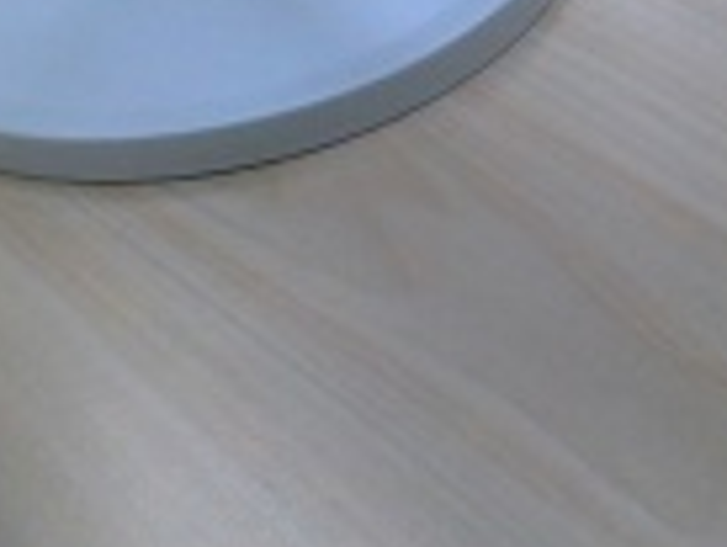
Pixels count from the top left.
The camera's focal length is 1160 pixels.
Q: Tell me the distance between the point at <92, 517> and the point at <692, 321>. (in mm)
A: 115 mm
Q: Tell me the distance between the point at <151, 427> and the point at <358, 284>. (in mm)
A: 49 mm
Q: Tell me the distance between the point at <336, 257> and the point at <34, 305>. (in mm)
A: 63 mm
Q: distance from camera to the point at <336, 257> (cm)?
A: It's 23.7 cm away.
